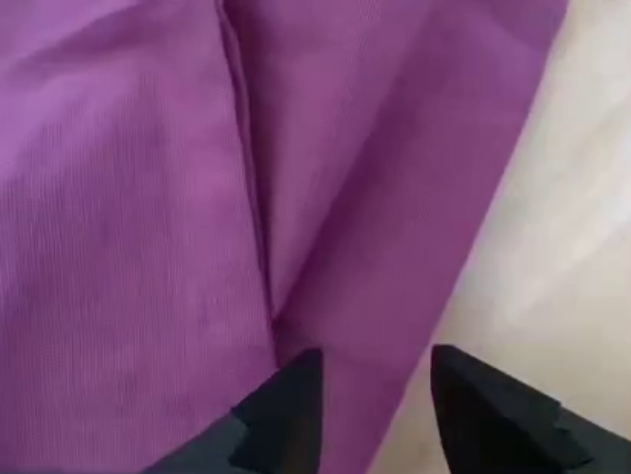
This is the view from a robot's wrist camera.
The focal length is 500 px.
Approach-axis distance from fingertips to the purple cloth napkin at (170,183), please. Answer in centimeters. No need to be exact. Number only. 4
Is the purple cloth napkin positioned to the left or right of the gripper in this frame? left
Based on the wrist camera, what up or down move of the end effector aligns it with the purple cloth napkin (centimeters)? No need to be exact. Number only. Use signs: + is down. -3
